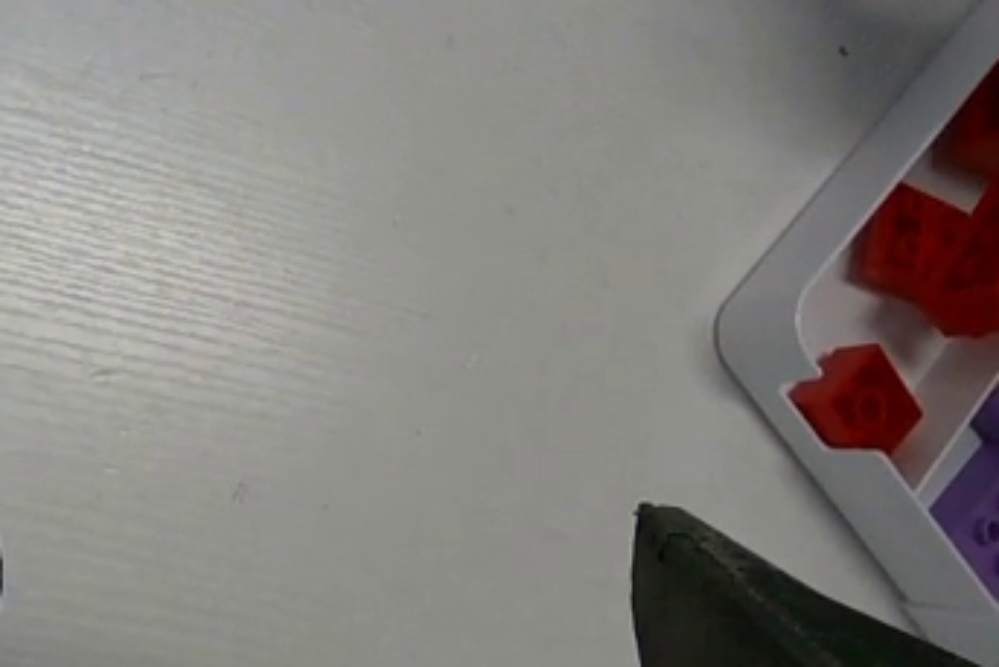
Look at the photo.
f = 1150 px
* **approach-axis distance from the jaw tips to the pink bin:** not in frame
* **tray pixel:** (776,318)
